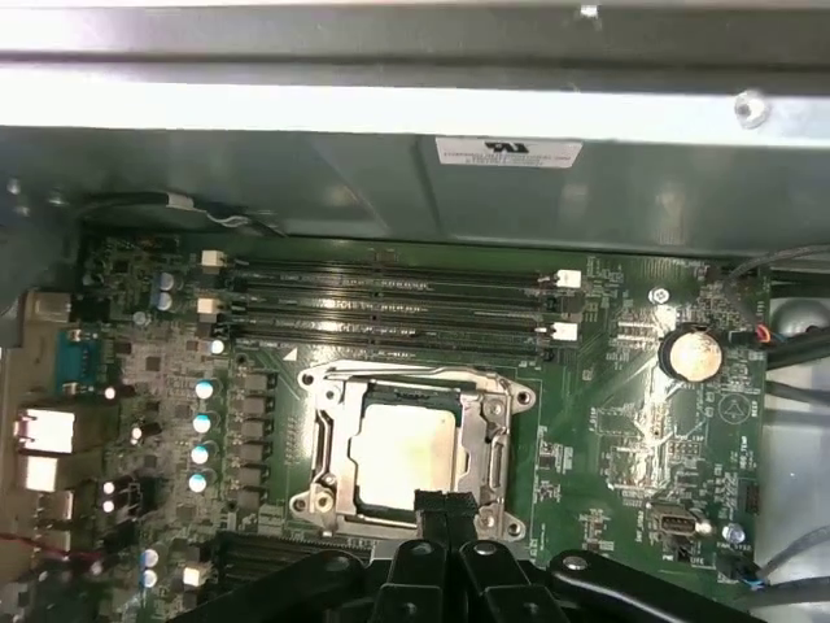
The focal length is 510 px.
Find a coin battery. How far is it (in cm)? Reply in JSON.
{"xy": [690, 354], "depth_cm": 20.7}
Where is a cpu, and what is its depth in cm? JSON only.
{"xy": [405, 452], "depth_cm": 21.8}
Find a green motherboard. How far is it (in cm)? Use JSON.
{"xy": [623, 430], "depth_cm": 21.6}
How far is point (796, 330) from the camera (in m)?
0.222
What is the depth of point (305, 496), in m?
0.228
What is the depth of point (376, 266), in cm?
22.8
